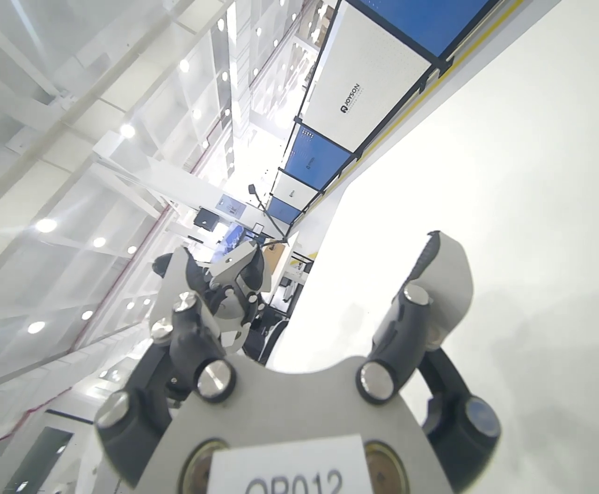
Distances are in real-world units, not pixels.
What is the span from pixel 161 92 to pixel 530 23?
21.584 feet

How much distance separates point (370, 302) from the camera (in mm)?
306

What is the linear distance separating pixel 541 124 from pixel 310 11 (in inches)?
391.91

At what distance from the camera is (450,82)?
1677mm

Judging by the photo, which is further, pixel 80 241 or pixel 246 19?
pixel 246 19

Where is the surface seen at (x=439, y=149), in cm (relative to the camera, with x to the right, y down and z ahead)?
(20.6, -12.8, 32.0)

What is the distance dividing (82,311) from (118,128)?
17.742 ft

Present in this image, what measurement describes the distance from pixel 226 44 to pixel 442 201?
8.43 m

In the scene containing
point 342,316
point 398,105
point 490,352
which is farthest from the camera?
point 398,105

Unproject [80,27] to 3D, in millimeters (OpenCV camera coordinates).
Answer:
(-4186, -3859, 3820)

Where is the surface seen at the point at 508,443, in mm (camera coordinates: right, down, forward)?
(121, 125, 123)

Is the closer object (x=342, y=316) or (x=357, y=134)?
(x=342, y=316)

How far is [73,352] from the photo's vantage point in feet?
19.56

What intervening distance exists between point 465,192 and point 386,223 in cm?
13.5

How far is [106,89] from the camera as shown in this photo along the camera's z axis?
4401mm

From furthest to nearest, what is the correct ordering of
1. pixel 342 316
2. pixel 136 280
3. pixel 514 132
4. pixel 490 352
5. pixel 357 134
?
pixel 136 280 → pixel 357 134 → pixel 342 316 → pixel 514 132 → pixel 490 352

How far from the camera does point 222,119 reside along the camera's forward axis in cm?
732.7

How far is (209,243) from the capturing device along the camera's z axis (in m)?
6.47

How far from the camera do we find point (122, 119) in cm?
440.9

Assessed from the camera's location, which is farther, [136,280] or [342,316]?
[136,280]

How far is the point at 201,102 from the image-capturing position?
6.38 metres

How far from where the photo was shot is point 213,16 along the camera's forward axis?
5035mm

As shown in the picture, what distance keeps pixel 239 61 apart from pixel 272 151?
2703 millimetres
